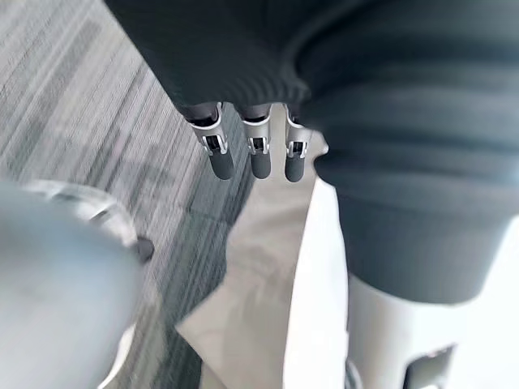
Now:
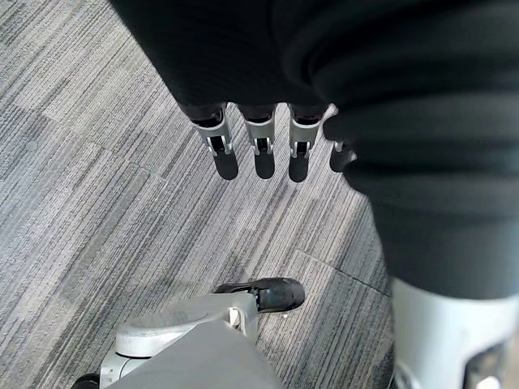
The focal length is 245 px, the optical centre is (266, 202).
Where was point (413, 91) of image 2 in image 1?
on the gripper
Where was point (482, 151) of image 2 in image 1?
on the gripper
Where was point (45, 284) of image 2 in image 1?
out of view
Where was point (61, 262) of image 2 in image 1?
out of view
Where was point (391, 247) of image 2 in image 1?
on the gripper
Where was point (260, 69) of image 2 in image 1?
on the gripper
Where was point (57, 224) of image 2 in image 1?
out of view
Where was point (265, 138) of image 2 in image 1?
on the gripper
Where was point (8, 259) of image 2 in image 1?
out of view
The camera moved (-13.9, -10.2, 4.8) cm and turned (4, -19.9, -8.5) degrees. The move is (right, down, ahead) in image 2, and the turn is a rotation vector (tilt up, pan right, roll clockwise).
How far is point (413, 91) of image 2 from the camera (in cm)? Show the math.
Match in image 1: it moves with the camera, so can't triangulate
Depth: about 4.6 cm
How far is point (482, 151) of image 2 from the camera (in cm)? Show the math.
Match in image 1: it moves with the camera, so can't triangulate
Depth: about 4.5 cm
